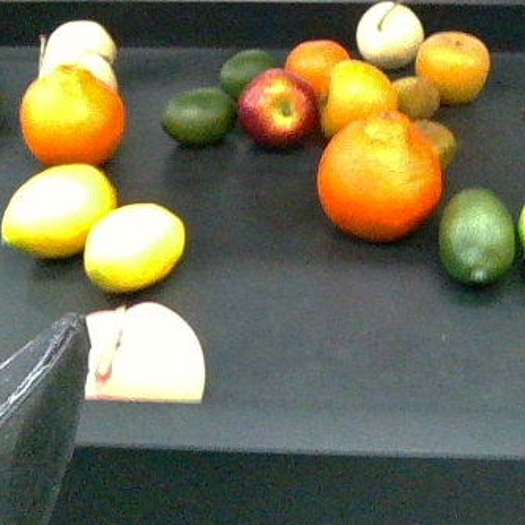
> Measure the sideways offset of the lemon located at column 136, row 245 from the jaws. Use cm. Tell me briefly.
Should be 11.9 cm left.
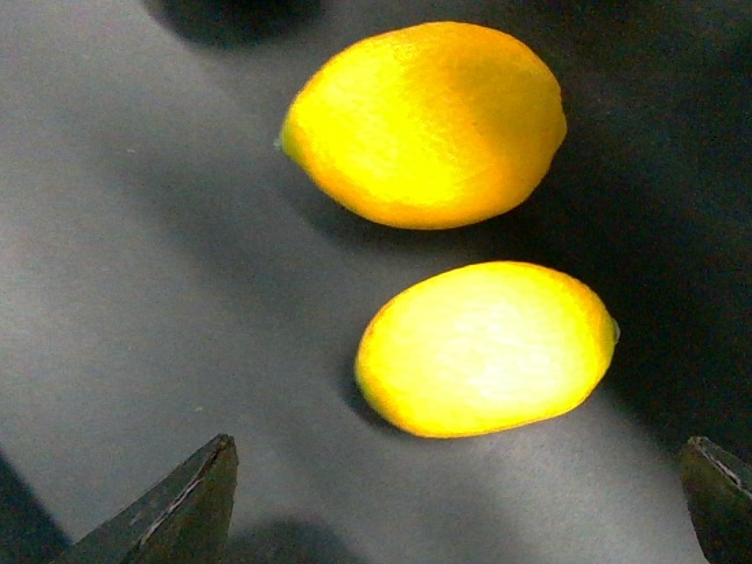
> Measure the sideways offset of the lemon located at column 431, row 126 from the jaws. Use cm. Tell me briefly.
Should be 0.2 cm left.
